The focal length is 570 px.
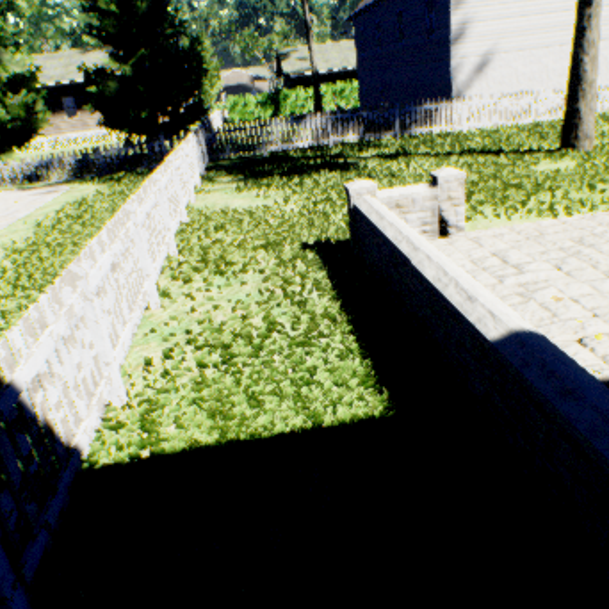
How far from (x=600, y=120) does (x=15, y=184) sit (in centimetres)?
2281

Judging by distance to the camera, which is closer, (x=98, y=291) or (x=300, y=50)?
(x=98, y=291)

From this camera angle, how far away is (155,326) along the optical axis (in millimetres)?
7211

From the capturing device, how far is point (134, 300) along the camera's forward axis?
6911 mm

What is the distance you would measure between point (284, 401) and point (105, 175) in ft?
68.7

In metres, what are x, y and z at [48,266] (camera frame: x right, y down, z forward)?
(-4.58, -0.64, 10.45)

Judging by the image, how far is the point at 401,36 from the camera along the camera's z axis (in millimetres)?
30747

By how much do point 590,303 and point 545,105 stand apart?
1972cm

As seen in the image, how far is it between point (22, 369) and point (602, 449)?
10.7 feet

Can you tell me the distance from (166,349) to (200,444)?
2.08 m

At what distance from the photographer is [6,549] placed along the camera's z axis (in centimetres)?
294

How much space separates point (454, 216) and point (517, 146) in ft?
31.2

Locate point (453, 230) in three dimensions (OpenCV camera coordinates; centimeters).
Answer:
(234, -113, 907)

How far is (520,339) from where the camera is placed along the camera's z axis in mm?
3644

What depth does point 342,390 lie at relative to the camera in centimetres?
500

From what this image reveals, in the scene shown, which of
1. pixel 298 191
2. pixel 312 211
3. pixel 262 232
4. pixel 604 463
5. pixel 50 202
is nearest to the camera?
pixel 604 463

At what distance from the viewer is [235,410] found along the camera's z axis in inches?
192

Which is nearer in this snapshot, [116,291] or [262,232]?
[116,291]

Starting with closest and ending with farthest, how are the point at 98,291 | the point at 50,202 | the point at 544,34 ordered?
the point at 98,291 → the point at 50,202 → the point at 544,34

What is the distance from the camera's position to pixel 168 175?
37.1 ft

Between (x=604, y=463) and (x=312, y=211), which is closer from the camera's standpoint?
(x=604, y=463)

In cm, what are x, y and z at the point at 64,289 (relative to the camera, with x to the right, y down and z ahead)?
(-189, -10, 459)

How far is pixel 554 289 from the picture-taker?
21.6 feet
